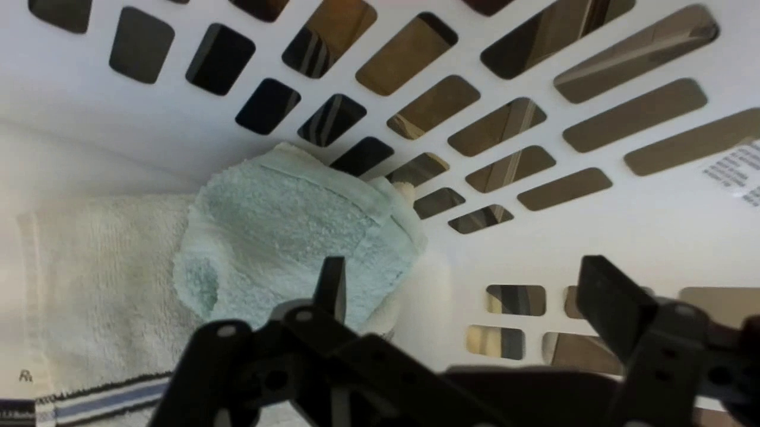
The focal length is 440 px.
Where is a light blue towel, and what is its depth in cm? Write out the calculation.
Pixel: (283, 212)
Endpoints: (189, 211), (396, 285)
Apparent size = sqrt((396 - 189)^2 + (285 - 211)^2) = 220 px
Real size: about 12.3 cm
Depth = focal length * real size / apparent size = 440 * 12.3 / 220 = 24.6 cm
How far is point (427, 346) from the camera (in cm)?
34.3
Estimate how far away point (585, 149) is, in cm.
23.4
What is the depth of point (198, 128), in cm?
25.2
